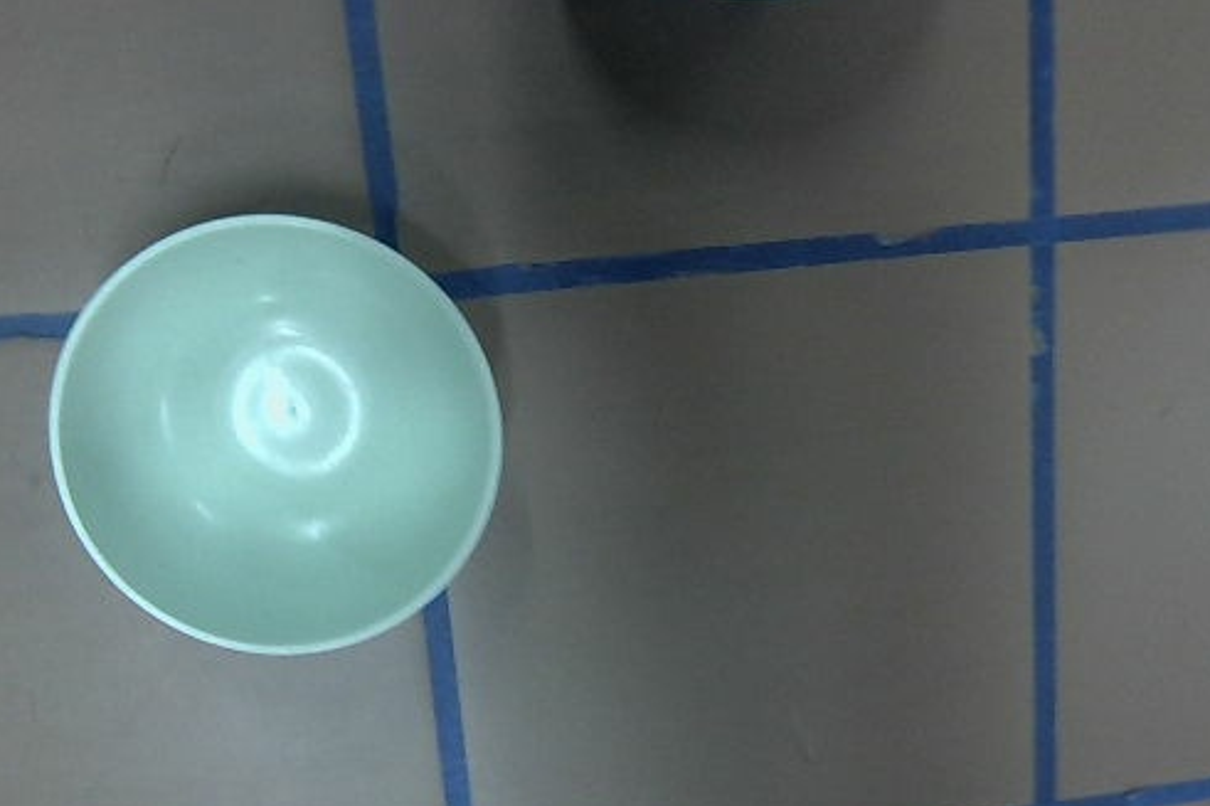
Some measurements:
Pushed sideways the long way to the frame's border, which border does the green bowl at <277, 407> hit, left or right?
right
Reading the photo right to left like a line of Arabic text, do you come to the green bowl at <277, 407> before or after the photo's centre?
after
